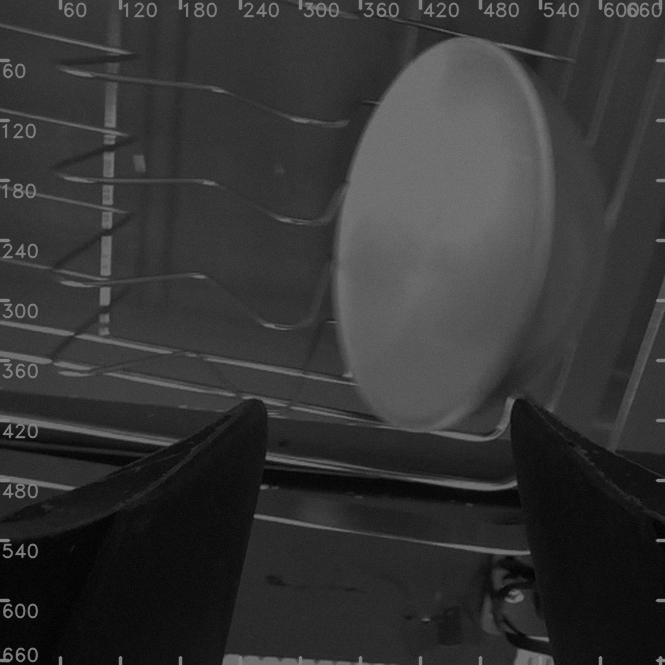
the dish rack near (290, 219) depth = 24.7 centimeters
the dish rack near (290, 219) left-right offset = Left 4.7 centimeters
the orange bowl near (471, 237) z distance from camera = 14.9 centimeters
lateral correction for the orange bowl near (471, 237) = Right 2.3 centimeters
